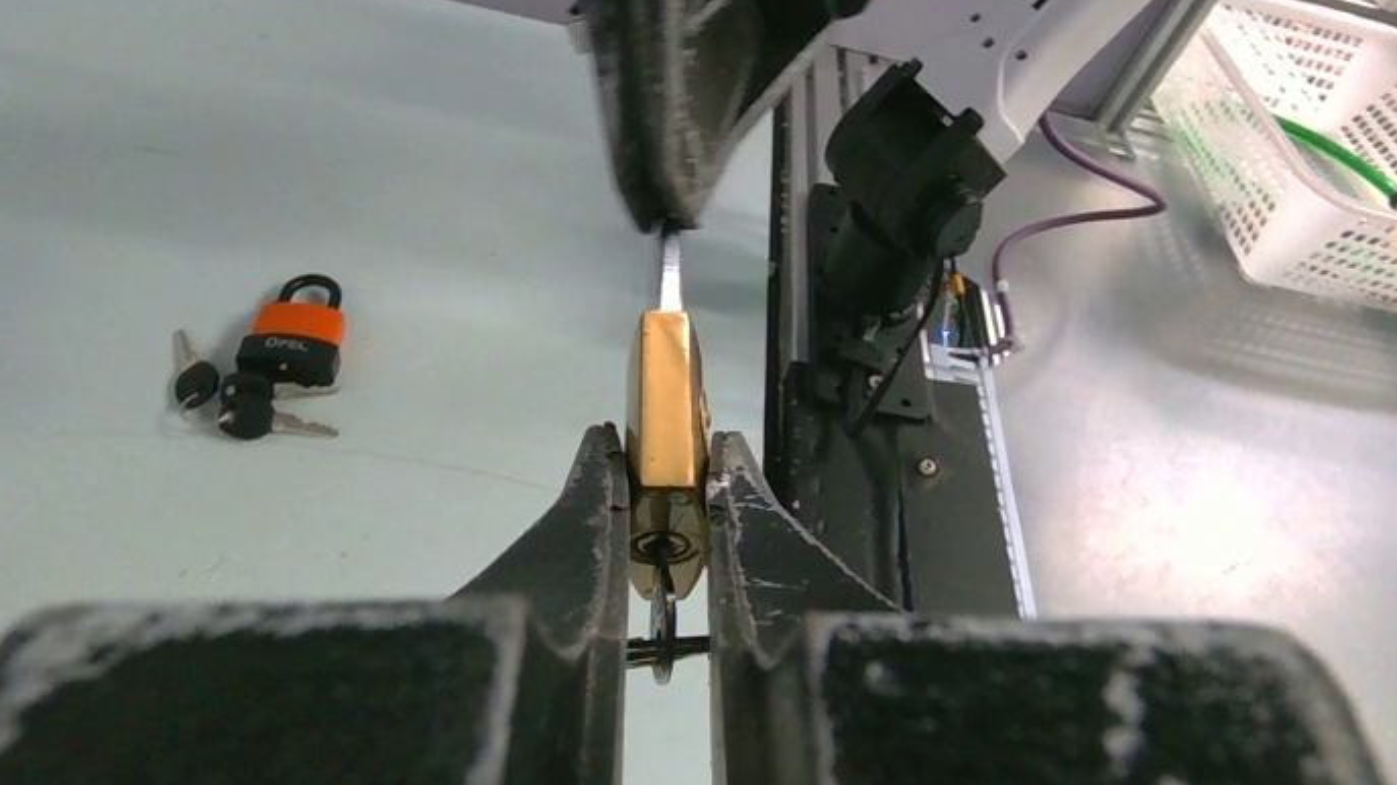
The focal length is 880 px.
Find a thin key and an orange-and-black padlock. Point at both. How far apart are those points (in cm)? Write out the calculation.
Thin key: at (196, 373), depth ≈ 42.5 cm
Orange-and-black padlock: at (291, 348), depth ≈ 42.8 cm
Difference across the image ≈ 4.8 cm
Depth difference = 42.8 - 42.5 = 0.3 cm
Distance = √(difference across the image² + depth difference²) = √(4.8² + 0.3²) = 4.8 cm
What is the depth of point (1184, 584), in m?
0.474
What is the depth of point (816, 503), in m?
0.459
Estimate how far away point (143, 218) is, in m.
0.495
